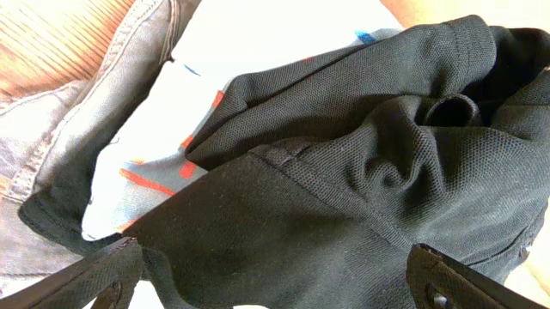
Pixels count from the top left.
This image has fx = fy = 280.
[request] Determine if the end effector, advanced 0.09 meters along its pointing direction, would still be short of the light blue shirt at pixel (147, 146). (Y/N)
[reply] N
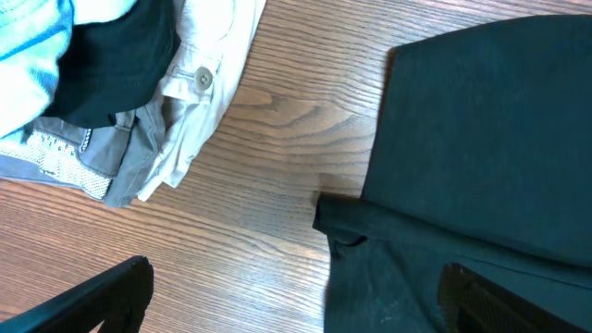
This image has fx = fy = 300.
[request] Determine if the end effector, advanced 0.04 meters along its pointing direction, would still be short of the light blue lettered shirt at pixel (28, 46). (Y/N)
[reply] Y
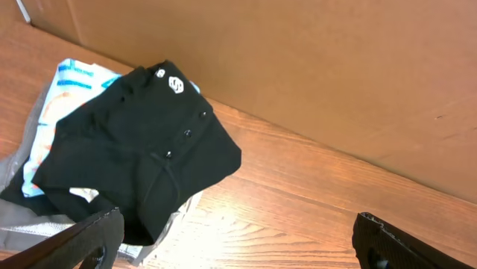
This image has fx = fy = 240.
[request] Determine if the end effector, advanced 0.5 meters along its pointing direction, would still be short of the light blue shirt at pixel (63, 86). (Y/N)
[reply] N
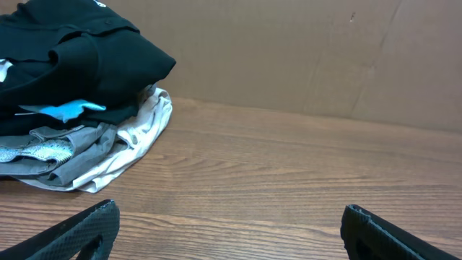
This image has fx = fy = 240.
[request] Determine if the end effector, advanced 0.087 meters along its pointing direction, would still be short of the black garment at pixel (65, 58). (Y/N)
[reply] Y
